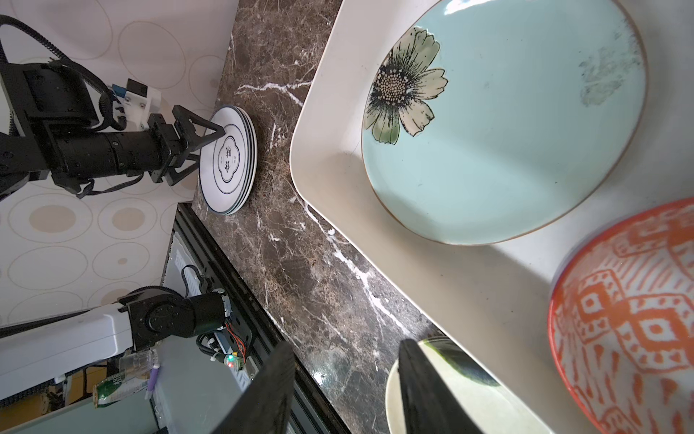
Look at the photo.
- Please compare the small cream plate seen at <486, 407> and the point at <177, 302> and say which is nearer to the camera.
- The small cream plate seen at <486, 407>
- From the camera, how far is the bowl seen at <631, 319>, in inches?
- 5.3 in
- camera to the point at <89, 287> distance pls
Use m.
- 0.573 m
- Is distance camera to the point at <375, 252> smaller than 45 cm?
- Yes
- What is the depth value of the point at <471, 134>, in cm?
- 21.5 cm
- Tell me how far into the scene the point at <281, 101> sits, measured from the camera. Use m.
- 0.382 m
